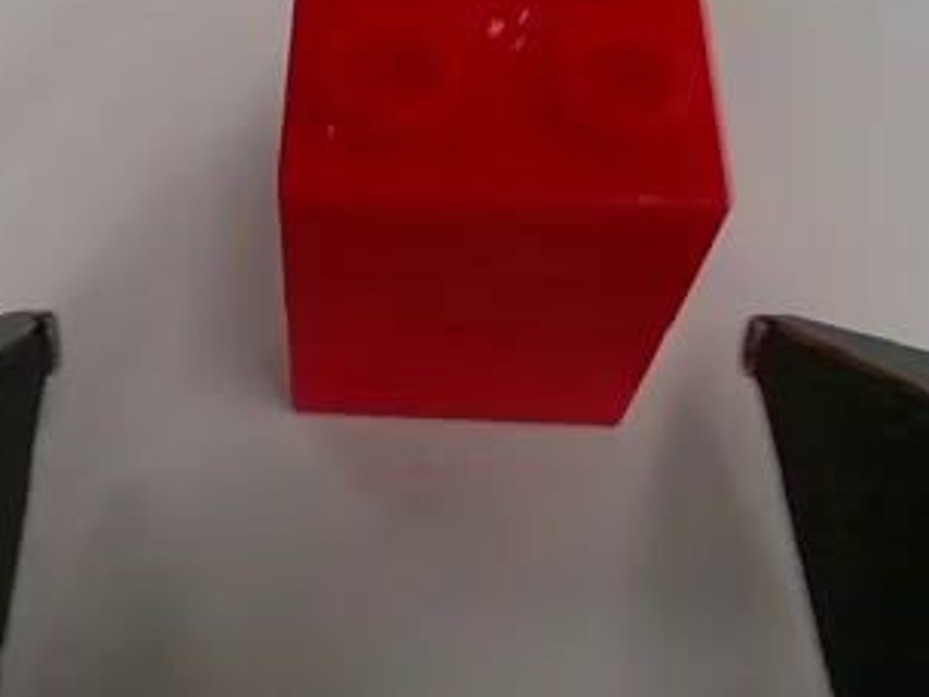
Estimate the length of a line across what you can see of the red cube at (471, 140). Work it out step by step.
Physical size ≈ 3.2 cm
Edge pixels: (283, 133), (720, 151)
Size in the image = √((720 - 283)² + (151 - 133)²) = 437 px
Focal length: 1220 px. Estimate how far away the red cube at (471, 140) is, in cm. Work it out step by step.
Depth = focal length × physical size / size in the image = 1220 × 3.2 / 437 = 8.9 cm
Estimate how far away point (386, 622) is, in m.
0.107
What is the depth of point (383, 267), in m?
0.095
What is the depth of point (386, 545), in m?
0.111
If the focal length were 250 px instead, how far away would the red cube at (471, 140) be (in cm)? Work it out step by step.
Depth = focal length × physical size / size in the image = 250 × 3.2 / 437 = 1.8 cm
